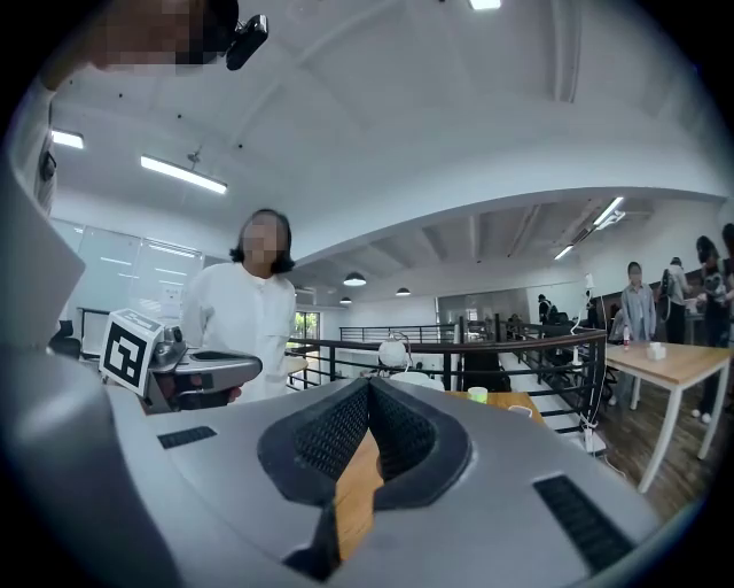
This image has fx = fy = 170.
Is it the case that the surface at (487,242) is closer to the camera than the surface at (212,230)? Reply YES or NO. NO.
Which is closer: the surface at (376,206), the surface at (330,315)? The surface at (376,206).
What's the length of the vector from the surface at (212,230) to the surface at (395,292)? 623 cm.
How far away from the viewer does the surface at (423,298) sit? 662 cm.
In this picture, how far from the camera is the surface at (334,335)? 822 cm.
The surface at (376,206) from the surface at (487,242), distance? 461 cm.
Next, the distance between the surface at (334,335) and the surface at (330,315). 103 cm.
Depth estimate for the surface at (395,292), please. 710 cm.
